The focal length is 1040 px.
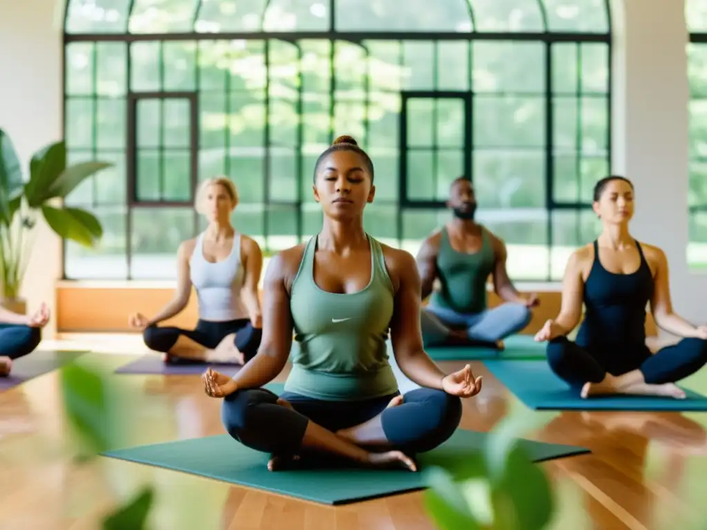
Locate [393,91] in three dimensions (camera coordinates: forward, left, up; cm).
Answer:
(795, -31, 132)

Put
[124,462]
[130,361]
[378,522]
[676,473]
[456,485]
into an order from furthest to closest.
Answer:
[130,361], [676,473], [378,522], [124,462], [456,485]

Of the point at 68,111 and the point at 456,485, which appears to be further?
the point at 68,111

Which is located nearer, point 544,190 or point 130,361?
point 130,361

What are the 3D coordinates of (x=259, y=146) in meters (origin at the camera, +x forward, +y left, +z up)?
(7.98, 0.72, 0.91)

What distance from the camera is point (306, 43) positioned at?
790cm

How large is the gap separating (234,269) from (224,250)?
0.13m

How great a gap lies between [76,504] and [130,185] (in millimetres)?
5577

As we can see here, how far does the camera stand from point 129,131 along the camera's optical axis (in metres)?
7.98

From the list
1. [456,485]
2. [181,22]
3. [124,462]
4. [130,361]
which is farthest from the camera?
[181,22]

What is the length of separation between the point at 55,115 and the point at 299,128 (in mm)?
1814

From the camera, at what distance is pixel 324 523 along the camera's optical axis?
2.44 m

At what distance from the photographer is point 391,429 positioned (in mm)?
2867

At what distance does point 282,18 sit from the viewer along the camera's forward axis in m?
7.88

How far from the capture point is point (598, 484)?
287 centimetres

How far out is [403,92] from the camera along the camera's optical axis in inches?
313

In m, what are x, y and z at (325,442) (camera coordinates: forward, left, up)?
(2.91, 0.08, -0.50)

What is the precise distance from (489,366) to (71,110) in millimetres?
4136

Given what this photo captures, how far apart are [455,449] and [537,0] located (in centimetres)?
553

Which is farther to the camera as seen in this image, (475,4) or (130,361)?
(475,4)

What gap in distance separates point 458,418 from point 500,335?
3245 mm

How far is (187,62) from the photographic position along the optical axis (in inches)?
311

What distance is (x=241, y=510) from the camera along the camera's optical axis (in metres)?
2.56
